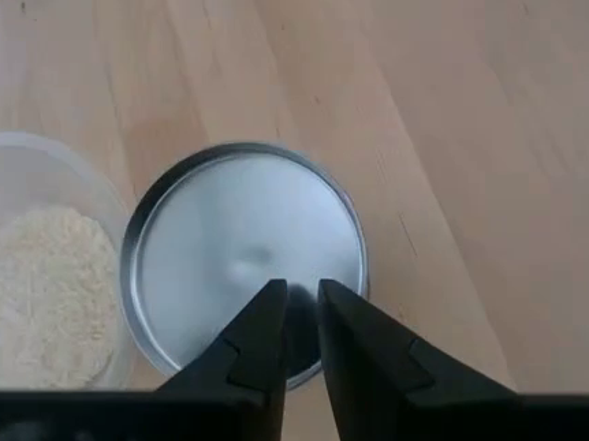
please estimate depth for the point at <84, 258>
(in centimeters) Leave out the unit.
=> 21.5
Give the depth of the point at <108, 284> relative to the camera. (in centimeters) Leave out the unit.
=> 20.9
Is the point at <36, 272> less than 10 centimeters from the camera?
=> no
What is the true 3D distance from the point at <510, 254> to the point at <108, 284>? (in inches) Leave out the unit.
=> 7.3
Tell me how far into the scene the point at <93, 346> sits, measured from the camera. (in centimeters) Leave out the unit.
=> 20.4
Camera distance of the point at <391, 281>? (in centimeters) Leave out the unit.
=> 20.0
